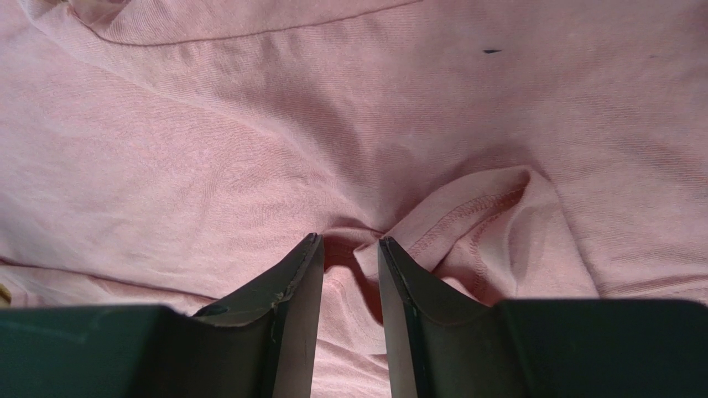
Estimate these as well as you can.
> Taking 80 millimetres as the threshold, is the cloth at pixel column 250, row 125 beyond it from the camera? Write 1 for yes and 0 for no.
1
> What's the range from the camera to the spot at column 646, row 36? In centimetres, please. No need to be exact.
The camera is 10 centimetres from the spot at column 646, row 36.
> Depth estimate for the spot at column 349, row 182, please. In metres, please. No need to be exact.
Close to 0.16 metres.
